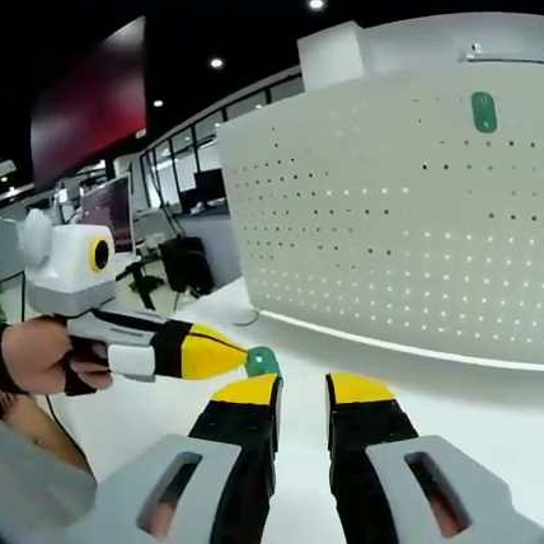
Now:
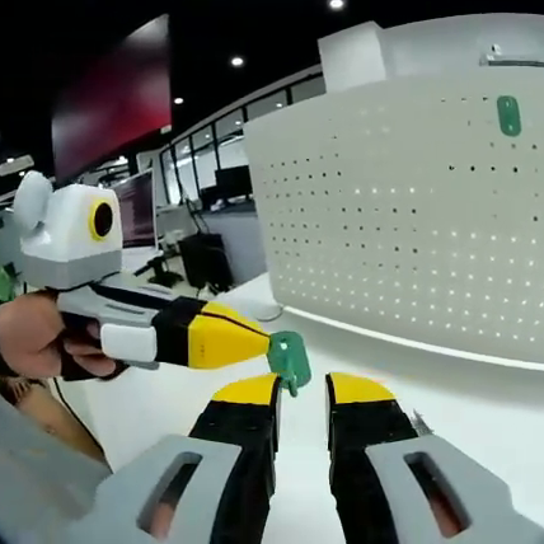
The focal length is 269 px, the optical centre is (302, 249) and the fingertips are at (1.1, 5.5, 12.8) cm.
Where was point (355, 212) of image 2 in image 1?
[327, 214]
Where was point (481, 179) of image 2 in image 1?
[455, 178]
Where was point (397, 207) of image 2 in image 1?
[369, 208]
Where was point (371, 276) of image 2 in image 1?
[345, 278]
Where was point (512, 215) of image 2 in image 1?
[489, 214]
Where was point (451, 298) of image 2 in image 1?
[427, 299]
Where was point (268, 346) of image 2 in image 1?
[246, 359]
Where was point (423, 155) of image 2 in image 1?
[397, 154]
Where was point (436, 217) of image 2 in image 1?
[410, 218]
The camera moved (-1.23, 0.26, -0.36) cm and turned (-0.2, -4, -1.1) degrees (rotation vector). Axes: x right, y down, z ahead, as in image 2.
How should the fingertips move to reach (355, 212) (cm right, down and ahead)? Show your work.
Same point in image 1: (327, 214)
Lens distortion: small
Without the rotation = (327, 214) rotated by (0.2, 4, 1.1) degrees = (347, 213)
Shift in x = 347 - 355 = -8 px, too small to triangulate
Depth by eye ≈ 36.5 cm
Right of the camera = (x - centre x) * depth / focal length = (355 - 302) * 36.5 / 269 = 7.2 cm
Down from the camera = (y - centre y) * depth / focal length = (212 - 249) * 36.5 / 269 = -5.0 cm
Offset = (right, down, depth) - fingertips = (7.2, -5.0, 36.5) - (1.1, 5.5, 12.8) = (6.1, -10.5, 23.7) cm
Between the fingers? no
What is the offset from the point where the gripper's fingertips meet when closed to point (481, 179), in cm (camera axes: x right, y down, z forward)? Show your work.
Same point in image 1: (455, 178)
Lens distortion: too large to triangulate
Depth by eye ≈ 24.1 cm
Right of the camera ≈ 19.5 cm
Down from the camera ≈ -7.6 cm
Offset = (right, down, depth) - fingertips = (19.5, -7.6, 24.1) - (1.1, 5.5, 12.8) = (18.4, -13.1, 11.3) cm
Between the fingers? no
